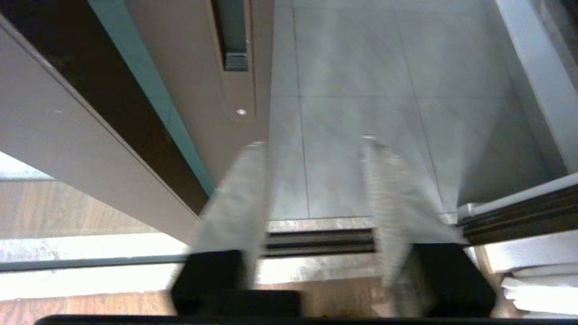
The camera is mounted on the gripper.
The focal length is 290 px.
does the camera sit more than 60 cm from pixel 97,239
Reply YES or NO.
YES
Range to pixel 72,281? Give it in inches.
I'd estimate 43 in.
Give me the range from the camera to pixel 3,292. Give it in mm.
Depth: 1058 mm.
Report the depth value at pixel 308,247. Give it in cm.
Depth: 117 cm.
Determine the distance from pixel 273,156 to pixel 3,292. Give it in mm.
The distance is about 1121 mm.
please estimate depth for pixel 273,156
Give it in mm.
It's about 1271 mm away.
